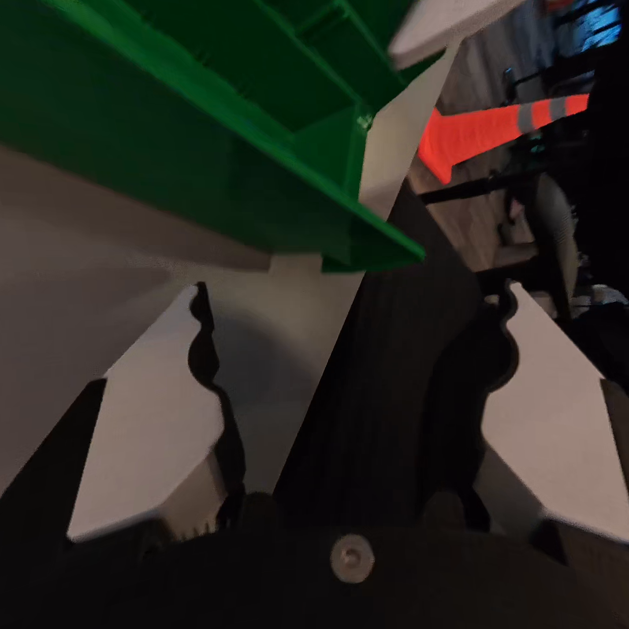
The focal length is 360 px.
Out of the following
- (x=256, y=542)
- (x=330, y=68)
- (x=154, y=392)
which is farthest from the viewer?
(x=330, y=68)

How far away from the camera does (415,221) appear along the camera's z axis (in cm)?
36.4

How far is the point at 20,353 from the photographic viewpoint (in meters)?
0.141

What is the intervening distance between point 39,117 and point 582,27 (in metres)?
6.462

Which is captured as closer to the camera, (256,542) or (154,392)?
(256,542)

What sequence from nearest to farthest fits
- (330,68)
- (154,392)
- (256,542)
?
(256,542) → (154,392) → (330,68)

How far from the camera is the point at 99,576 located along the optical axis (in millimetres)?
55

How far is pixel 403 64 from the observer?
0.067 m

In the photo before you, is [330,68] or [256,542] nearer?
[256,542]

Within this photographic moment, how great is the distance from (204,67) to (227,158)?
11.3 centimetres

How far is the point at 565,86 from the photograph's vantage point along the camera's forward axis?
287.0cm

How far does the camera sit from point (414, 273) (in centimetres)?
34.8

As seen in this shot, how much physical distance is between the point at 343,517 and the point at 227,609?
25.0cm

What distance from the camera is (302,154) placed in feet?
0.686

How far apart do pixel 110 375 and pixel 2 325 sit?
0.249 ft

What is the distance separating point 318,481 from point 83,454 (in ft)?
0.682

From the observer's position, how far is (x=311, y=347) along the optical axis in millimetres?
237

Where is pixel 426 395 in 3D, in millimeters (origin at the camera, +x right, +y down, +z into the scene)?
(113, 80, 343)

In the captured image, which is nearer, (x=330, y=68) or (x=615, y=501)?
(x=615, y=501)

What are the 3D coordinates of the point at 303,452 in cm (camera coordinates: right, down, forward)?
(-0.5, 9.4, 24.7)

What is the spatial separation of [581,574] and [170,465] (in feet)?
0.225

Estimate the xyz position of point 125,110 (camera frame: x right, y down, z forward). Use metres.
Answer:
(-0.047, -0.052, 0.095)

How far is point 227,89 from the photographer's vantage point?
0.631ft
